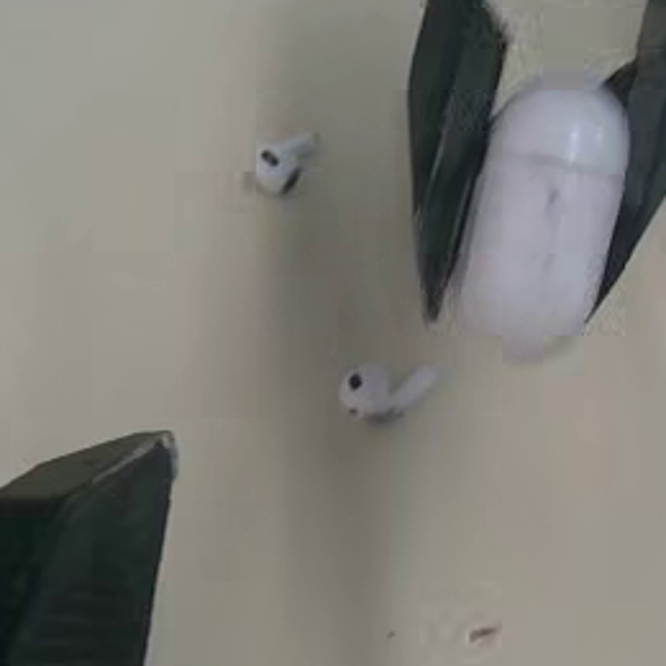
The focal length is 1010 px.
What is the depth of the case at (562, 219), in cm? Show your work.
True span ≈ 2.1 cm
Endpoints: (475, 198), (612, 232)
Apparent span = sqrt((612 - 475)^2 + (232 - 198)^2) = 141 px
Distance from the camera = focal length * true span / apparent span = 1010 * 2.1 / 141 = 15.0 cm
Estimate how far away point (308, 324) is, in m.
0.27
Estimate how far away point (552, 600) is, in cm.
23.8
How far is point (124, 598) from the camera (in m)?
0.08
